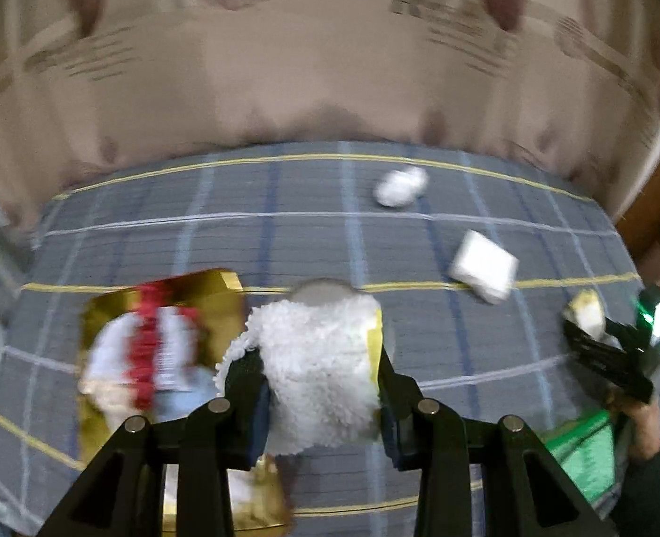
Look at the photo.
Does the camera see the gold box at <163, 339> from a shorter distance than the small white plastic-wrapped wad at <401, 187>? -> Yes
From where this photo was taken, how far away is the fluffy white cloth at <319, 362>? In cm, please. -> 9.5 cm
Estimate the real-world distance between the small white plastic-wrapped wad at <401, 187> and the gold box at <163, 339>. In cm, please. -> 31.8 cm
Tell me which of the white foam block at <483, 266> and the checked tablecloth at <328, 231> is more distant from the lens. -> The checked tablecloth
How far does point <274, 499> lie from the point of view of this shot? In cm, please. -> 14.9 cm
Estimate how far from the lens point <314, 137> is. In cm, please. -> 41.3 cm
